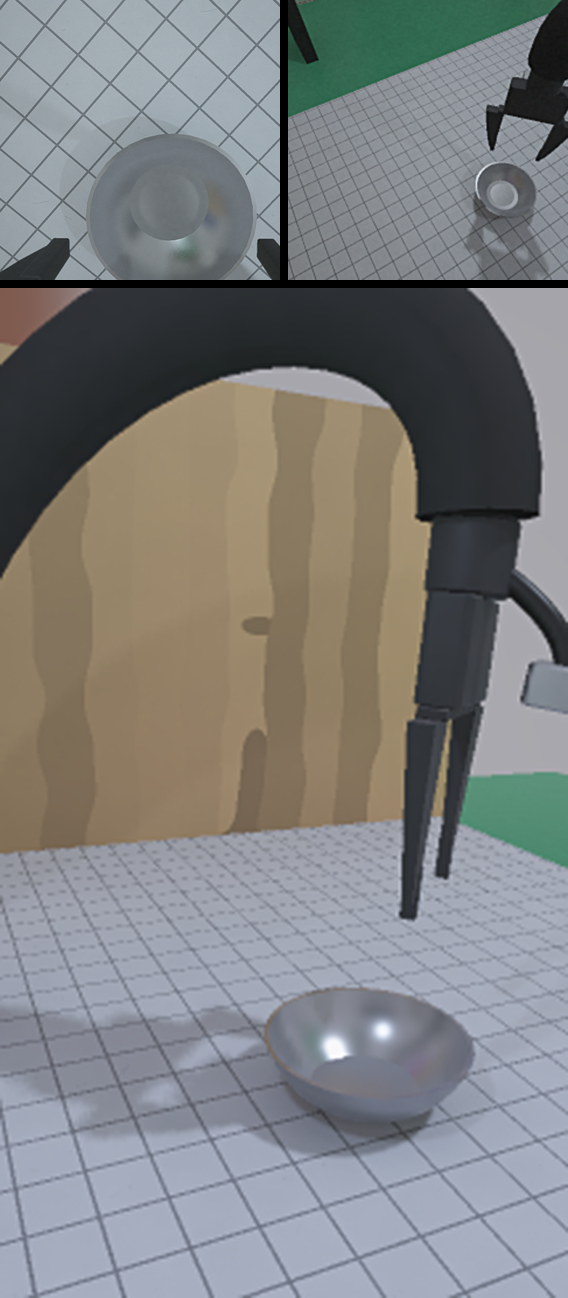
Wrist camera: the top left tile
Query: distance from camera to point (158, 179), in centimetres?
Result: 25.9 centimetres
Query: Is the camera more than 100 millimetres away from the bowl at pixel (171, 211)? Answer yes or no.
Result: yes
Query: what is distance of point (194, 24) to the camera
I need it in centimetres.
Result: 24.5 centimetres
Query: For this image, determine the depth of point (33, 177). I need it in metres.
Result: 0.268 metres
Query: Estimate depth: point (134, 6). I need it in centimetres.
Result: 24.5 centimetres
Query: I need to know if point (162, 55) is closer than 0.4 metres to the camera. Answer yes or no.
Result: yes
